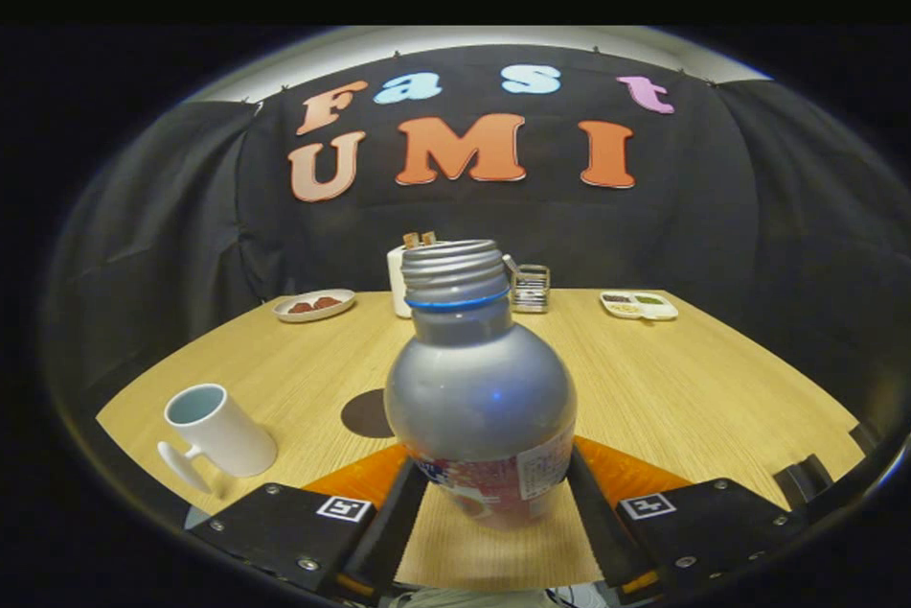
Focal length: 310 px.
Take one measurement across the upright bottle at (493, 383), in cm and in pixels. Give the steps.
True size ≈ 6.5 cm
Opposite edges: (390, 370), (575, 395)
Size in the image = sqrt((575 - 390)^2 + (395 - 370)^2) = 187 px
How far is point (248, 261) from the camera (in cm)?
81.3
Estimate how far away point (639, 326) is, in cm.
57.6
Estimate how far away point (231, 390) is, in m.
0.31
